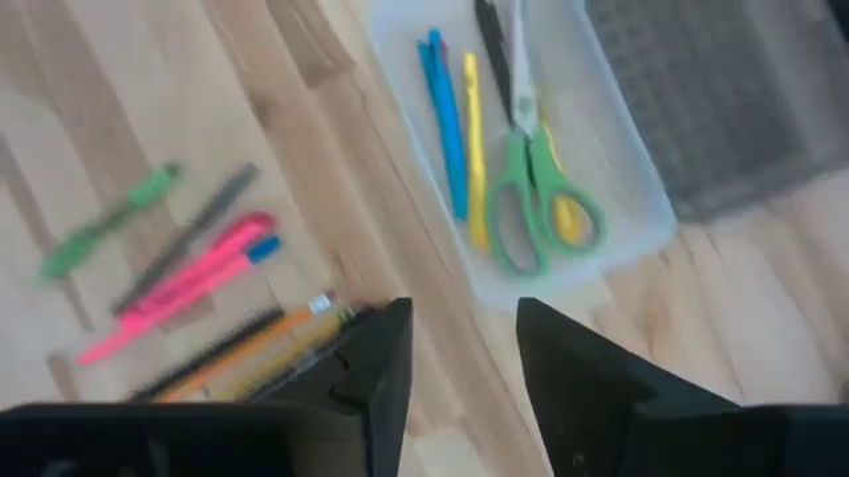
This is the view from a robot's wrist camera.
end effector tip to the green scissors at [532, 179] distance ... 20 centimeters
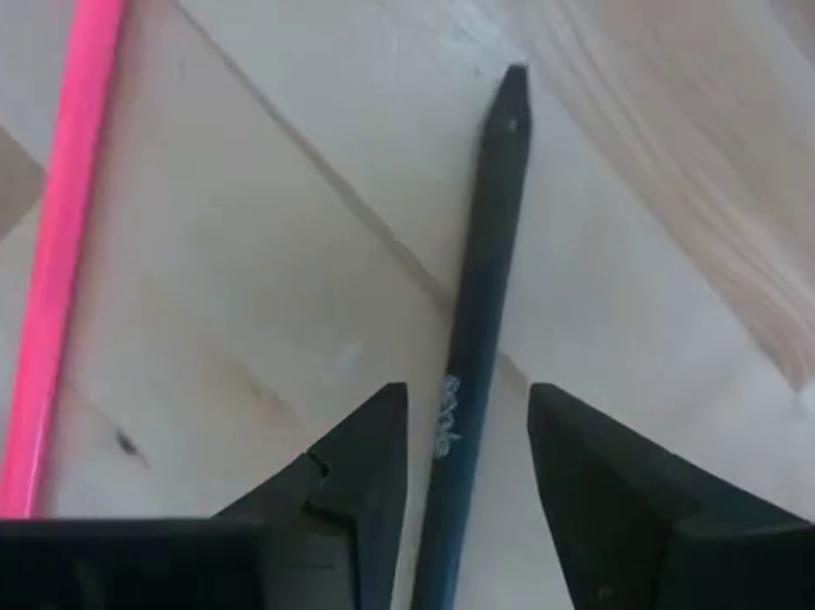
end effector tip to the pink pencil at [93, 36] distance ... 10 centimeters
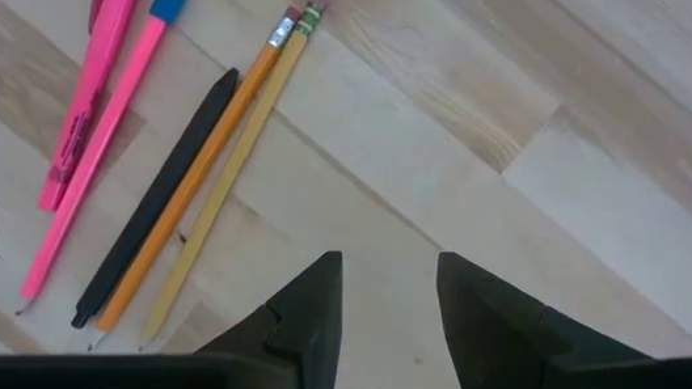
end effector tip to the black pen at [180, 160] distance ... 13 centimeters
